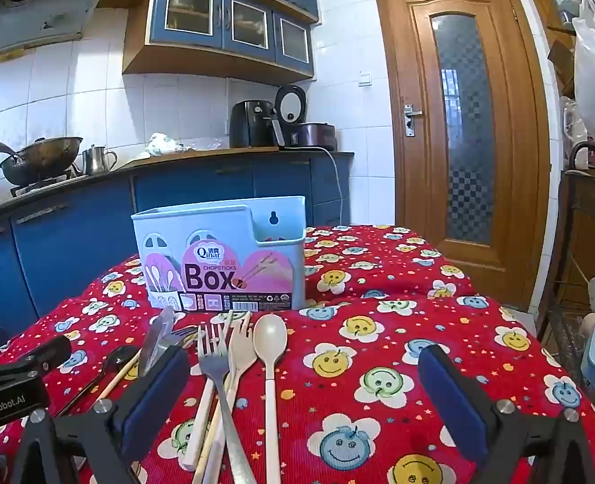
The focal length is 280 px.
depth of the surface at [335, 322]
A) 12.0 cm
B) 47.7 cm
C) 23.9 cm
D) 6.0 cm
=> C) 23.9 cm
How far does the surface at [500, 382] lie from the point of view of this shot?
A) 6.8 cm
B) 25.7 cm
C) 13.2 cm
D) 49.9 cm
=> C) 13.2 cm
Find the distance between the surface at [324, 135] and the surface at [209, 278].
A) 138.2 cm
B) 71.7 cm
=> A) 138.2 cm
